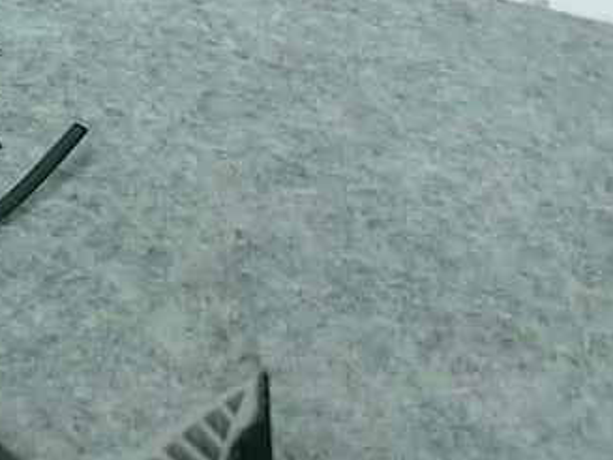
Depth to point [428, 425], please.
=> 24.3cm
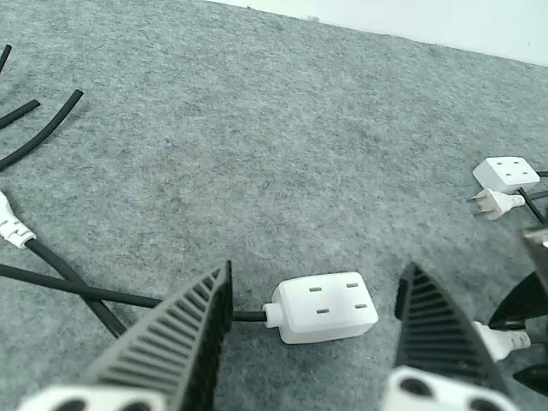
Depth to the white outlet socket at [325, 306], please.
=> 19.1cm
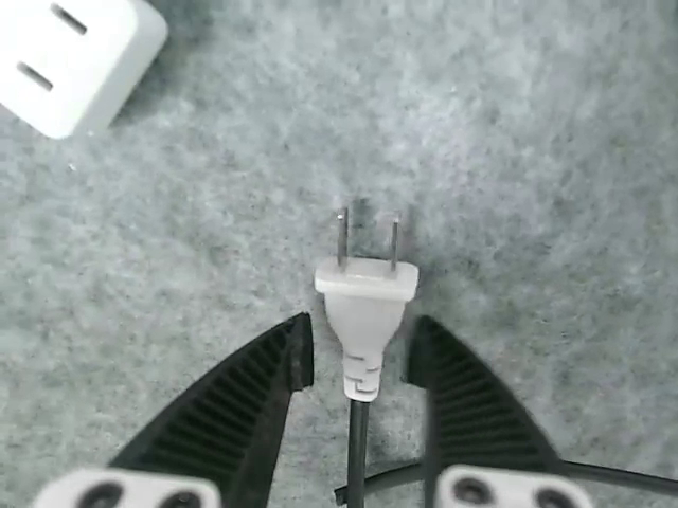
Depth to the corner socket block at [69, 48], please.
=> 8.6cm
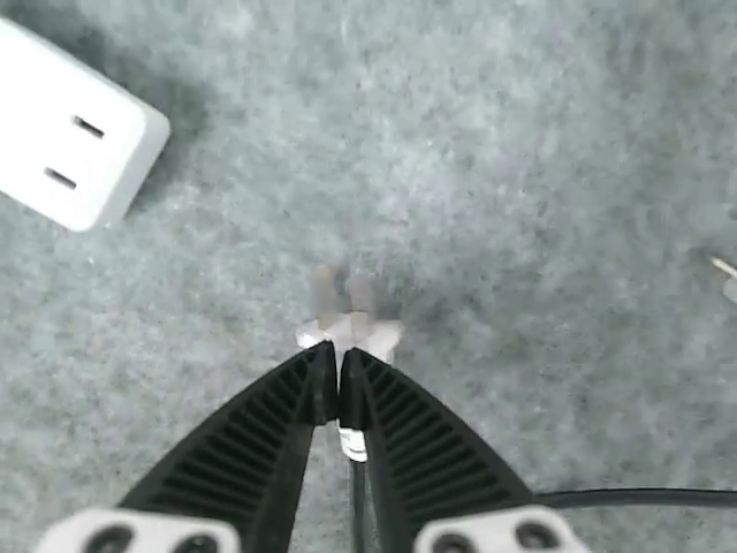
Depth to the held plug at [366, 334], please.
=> 13.7cm
